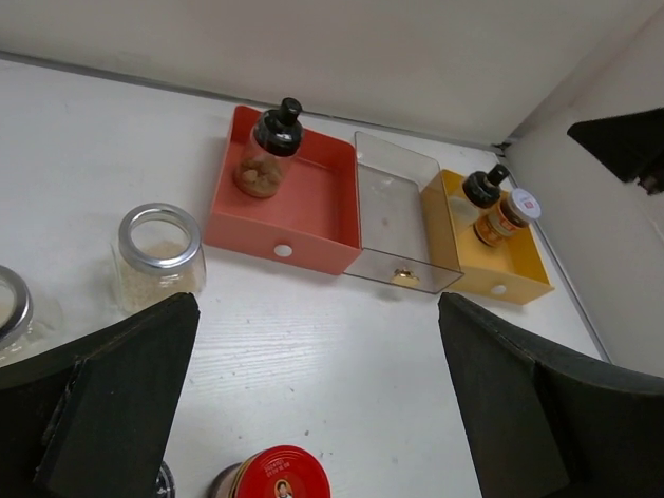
depth of the white-lidded jar at column 524, row 203 relative to the red cap at column 280, row 477, how much more

Approx. 39.0cm.

What is the depth value of the surface at column 442, row 470?

Approx. 46.4cm.

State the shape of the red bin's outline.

The red bin is rectangular.

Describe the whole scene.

A white surface holds a row of three open bins, one red, one clear and one yellow, with jars in the red and yellow ones. More jars stand on the surface nearer the camera, and dark gripper fingers reach in from the edges.

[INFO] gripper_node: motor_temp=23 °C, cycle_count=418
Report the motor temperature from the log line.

23 °C

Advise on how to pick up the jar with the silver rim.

Grip it gently around its sides and keep it upright so the contents don't spill.

